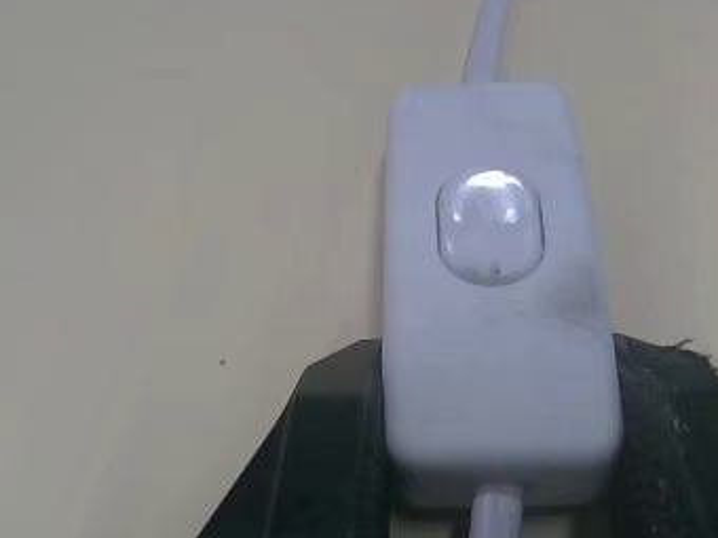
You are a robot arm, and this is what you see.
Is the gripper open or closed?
Partly open, around the white object
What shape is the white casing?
It is a rectangular box with rounded corners.
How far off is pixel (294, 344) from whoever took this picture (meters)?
I'd estimate 0.11 m.
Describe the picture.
A white inline switch with a cord at each end sits between dark gripper fingers above a plain beige surface.
